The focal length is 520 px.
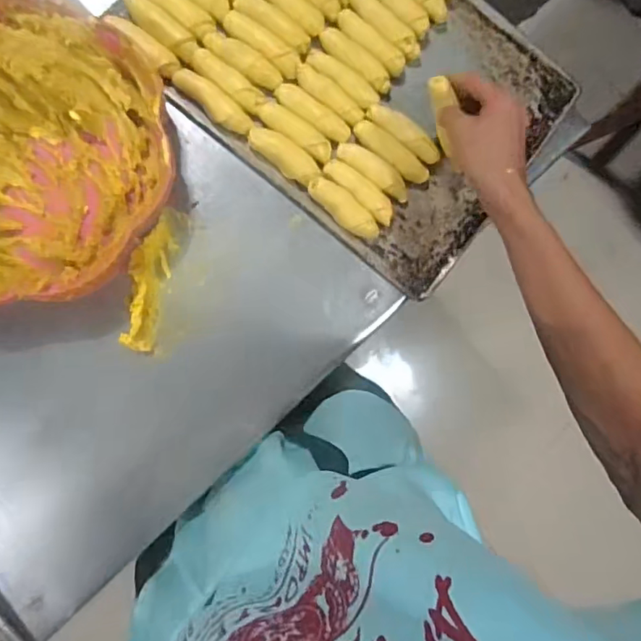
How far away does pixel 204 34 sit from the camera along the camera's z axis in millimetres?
513

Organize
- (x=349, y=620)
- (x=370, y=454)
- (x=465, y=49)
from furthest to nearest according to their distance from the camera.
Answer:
(x=465, y=49)
(x=370, y=454)
(x=349, y=620)

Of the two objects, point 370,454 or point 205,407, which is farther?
point 205,407

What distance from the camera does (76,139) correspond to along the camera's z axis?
0.509m

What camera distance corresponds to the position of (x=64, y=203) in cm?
51.4

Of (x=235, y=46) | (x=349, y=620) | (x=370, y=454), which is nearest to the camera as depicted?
(x=349, y=620)

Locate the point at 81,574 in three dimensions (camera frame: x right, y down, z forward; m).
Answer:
(-0.238, 0.250, 0.535)

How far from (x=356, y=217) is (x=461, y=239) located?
0.127 m

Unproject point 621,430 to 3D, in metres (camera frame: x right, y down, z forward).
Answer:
(0.223, 0.079, 0.391)

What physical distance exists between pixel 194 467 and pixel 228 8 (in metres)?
0.491

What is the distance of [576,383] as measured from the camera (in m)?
0.425

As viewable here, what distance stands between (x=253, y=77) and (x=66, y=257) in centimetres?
26.6

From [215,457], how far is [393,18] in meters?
0.524

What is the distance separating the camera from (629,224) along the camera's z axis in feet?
4.556

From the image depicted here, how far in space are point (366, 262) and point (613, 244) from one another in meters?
1.154

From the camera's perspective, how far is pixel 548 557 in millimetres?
1255

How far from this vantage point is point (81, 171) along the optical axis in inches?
20.21

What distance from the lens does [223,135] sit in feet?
1.741

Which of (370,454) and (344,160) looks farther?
(344,160)

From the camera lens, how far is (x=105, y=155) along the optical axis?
517 mm

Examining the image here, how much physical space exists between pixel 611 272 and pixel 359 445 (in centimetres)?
127.3

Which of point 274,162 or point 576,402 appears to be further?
point 274,162

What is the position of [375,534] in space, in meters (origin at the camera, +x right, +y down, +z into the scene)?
(0.031, 0.119, 0.303)
